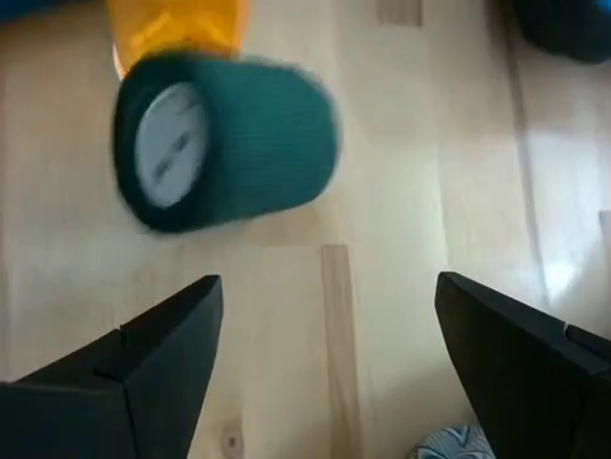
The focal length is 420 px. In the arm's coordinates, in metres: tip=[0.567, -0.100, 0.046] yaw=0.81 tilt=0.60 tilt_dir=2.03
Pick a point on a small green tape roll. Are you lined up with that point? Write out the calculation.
Small green tape roll: at (208, 103)
Spot straight below the gripper: (300, 303)
Error right in the image ~ -0.037 m
Error up in the image ~ 0.048 m
Image right, in the arm's axes = (cos(yaw), sin(yaw)) = (cos(0.81), sin(0.81)) = (0.689, 0.724)
Image up, in the arm's axes = (-sin(yaw), cos(yaw)) = (-0.724, 0.689)
Move = error right * image right + error up * image up = -0.037 * (0.689, 0.724) + 0.048 * (-0.724, 0.689) = (-0.060, 0.006) m
Target = tip + move = (0.567, -0.100) + (-0.060, 0.006) = (0.507, -0.094) m
Length of the move = sqrt((-0.060)**2 + 0.006**2) = 0.060 m
Lined up (within 0.02 m)? 0.060 >= 0.02, so no
